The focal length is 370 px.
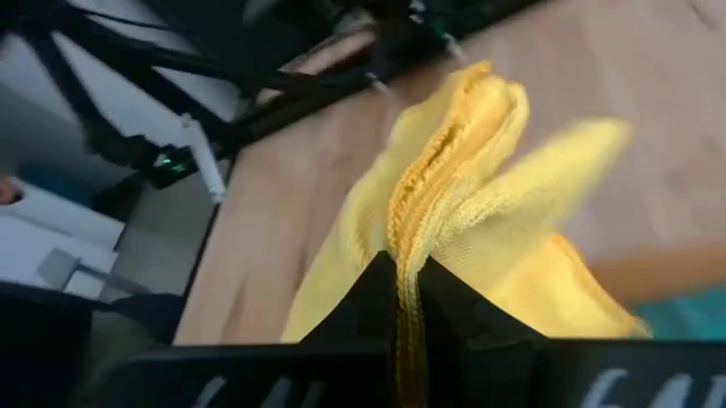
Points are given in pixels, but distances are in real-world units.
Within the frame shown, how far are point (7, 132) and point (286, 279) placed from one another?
404.7 centimetres

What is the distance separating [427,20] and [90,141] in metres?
0.61

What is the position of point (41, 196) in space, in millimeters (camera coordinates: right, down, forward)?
(-2685, -79, 2990)

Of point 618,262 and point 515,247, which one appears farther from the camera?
point 618,262

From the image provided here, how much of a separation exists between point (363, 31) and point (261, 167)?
0.27m

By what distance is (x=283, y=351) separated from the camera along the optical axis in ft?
0.12

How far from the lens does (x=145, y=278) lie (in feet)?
8.51

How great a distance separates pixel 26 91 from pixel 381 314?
4.03 m

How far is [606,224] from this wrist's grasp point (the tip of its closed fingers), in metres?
0.20

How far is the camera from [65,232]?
3034 millimetres

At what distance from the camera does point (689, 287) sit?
0.21m

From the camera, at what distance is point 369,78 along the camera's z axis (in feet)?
1.56

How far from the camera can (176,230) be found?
267.0cm

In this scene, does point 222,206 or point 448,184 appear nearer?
point 448,184

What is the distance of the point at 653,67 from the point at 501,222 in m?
0.26

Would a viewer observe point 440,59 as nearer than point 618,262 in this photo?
No

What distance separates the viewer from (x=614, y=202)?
0.825 ft

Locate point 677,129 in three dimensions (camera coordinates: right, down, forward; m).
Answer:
(0.212, -0.052, 0.250)

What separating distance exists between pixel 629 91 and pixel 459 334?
31.0 cm

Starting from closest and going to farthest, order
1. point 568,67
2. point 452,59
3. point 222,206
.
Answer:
point 568,67
point 452,59
point 222,206

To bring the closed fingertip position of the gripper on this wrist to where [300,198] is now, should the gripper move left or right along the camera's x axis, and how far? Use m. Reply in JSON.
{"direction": "left", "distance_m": 0.098}

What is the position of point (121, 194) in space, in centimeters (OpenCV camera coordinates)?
(-250.9, -12.1, 371.5)

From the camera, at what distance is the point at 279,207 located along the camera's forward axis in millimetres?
487

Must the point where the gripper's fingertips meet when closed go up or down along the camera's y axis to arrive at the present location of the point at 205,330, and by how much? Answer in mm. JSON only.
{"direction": "down", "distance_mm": 135}

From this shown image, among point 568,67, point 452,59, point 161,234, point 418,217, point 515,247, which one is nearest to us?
point 418,217

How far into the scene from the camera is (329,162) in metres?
0.47

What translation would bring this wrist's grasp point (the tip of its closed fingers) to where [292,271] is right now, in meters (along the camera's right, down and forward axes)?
(-0.096, 0.055, 0.304)
